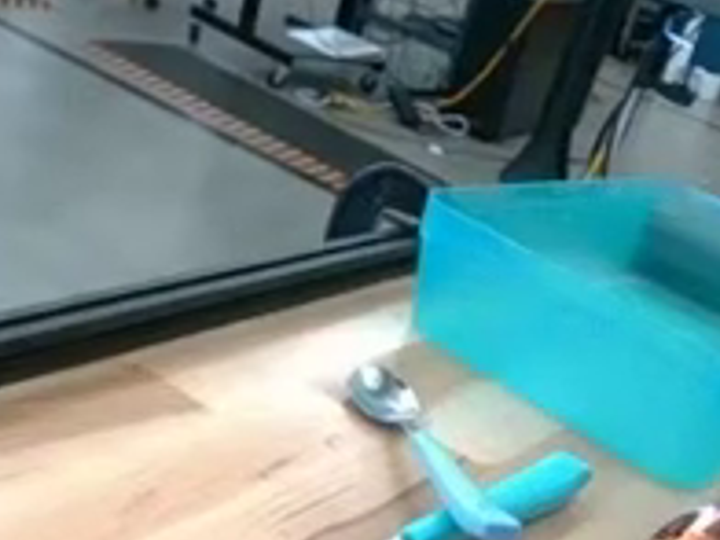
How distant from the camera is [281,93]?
15.058 feet

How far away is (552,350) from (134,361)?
0.602 ft

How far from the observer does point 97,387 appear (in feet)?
1.497

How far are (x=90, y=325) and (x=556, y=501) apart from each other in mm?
194

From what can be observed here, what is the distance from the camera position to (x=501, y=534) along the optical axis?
379mm

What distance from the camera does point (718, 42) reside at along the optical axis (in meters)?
1.144

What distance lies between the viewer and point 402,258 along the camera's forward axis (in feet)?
2.121

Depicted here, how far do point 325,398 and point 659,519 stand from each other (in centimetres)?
14.6

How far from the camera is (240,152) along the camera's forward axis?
149.47 inches

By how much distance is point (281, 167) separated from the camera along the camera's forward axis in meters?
3.787

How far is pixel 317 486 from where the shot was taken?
0.428 m

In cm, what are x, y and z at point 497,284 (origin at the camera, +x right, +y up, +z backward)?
(6.4, -0.8, -54.8)

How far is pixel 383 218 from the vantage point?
69.8 centimetres

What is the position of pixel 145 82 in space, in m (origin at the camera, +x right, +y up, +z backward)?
(-0.736, 0.632, -4.288)

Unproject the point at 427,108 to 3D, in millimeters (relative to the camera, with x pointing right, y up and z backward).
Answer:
(271, 610, -4728)
